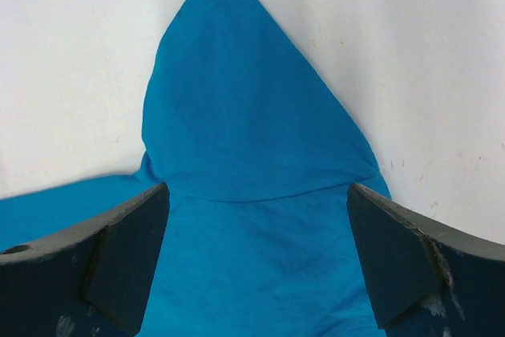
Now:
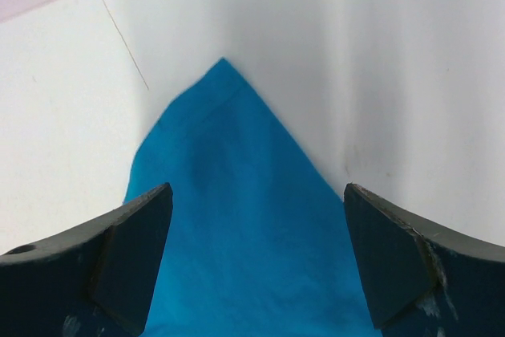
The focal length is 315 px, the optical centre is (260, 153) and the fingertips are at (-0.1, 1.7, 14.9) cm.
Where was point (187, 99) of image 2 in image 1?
out of view
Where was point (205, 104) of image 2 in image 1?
out of view
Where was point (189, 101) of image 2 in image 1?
out of view
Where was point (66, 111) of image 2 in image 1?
[105, 17]
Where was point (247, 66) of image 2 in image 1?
out of view
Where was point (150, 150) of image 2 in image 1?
[171, 34]
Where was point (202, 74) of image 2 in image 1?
out of view
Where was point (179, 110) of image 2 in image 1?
[192, 4]
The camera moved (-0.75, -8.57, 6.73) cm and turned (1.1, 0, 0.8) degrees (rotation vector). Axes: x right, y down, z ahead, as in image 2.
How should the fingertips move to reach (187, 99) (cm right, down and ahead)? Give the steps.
Match in image 1: out of view, so can't triangulate
Depth: about 17.6 cm
Right of the camera = (x - centre x) * depth / focal length = (187 - 260) * 17.6 / 315 = -4.1 cm
Down from the camera = (y - centre y) * depth / focal length = (99 - 153) * 17.6 / 315 = -3.0 cm
From the fingertips = (right, down, depth) - fingertips = (-4.1, -3.0, 17.6) - (-0.1, 1.7, 14.9) = (-4.0, -4.7, 2.7) cm
Would the fingertips close on that exact spot? no
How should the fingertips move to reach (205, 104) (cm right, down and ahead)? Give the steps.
Match in image 1: out of view, so can't triangulate
Depth: about 17.3 cm
Right of the camera = (x - centre x) * depth / focal length = (205 - 260) * 17.3 / 315 = -3.0 cm
Down from the camera = (y - centre y) * depth / focal length = (104 - 153) * 17.3 / 315 = -2.7 cm
From the fingertips = (right, down, depth) - fingertips = (-3.0, -2.7, 17.3) - (-0.1, 1.7, 14.9) = (-2.9, -4.4, 2.4) cm
Would the fingertips close on that exact spot? no
